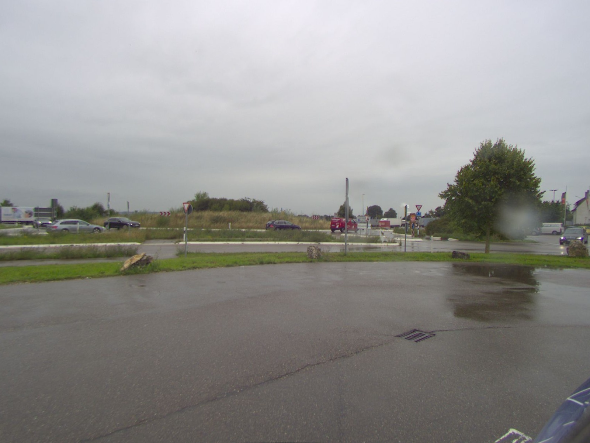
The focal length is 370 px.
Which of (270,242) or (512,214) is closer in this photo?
(512,214)

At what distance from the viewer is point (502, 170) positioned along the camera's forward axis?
17.6m

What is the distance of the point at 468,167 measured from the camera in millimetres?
19644

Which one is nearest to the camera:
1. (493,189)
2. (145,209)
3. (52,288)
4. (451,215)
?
(52,288)

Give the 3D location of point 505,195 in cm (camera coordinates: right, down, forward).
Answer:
(980, -119, 1737)

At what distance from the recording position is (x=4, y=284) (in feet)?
24.0

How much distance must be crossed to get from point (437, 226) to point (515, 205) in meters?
32.7

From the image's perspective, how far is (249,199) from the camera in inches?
2641

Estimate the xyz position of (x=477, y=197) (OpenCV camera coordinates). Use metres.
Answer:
(9.32, -1.19, 18.96)

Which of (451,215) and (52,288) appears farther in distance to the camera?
(451,215)

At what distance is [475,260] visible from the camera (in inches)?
532

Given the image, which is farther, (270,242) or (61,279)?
(270,242)

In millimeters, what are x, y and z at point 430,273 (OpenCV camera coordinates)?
(3538, 1318, 9717)

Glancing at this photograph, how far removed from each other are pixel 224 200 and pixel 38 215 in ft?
102

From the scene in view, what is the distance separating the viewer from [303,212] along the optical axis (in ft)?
200

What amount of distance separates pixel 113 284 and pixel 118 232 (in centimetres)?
2809

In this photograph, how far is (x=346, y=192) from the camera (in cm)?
1360

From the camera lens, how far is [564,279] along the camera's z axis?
952cm

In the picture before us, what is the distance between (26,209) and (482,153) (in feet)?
254

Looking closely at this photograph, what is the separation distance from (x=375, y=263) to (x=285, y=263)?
9.31ft

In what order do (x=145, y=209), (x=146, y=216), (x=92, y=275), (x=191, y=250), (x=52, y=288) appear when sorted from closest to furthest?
(x=52, y=288)
(x=92, y=275)
(x=191, y=250)
(x=146, y=216)
(x=145, y=209)

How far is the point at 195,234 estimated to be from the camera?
1337 inches

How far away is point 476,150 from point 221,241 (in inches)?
765
